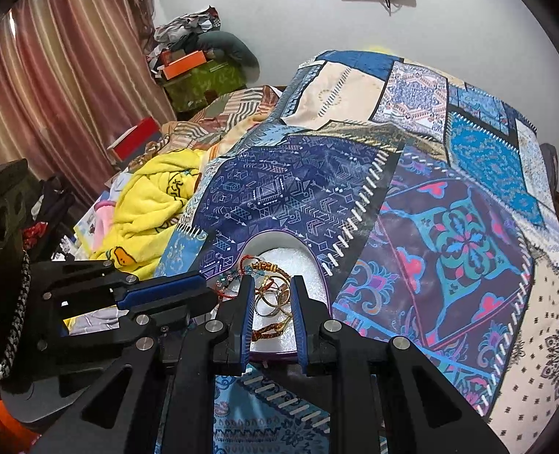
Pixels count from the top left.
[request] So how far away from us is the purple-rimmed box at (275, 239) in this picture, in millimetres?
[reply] The depth of the purple-rimmed box at (275, 239) is 179 mm.
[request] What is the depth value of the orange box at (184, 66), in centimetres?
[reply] In this image, the depth of the orange box at (184, 66) is roughly 106.5 cm.
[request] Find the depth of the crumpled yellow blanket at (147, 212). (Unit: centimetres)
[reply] The camera is separated from the crumpled yellow blanket at (147, 212) by 39.1 cm.
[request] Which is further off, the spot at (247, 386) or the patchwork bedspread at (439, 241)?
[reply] Of the two, the spot at (247, 386) and the patchwork bedspread at (439, 241), the farther is the patchwork bedspread at (439, 241).
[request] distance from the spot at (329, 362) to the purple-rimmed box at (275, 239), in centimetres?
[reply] Taking depth into account, the spot at (329, 362) and the purple-rimmed box at (275, 239) are 12.0 cm apart.
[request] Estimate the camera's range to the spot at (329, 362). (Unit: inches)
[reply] Seen from the camera, the spot at (329, 362) lies at a depth of 2.6 in.
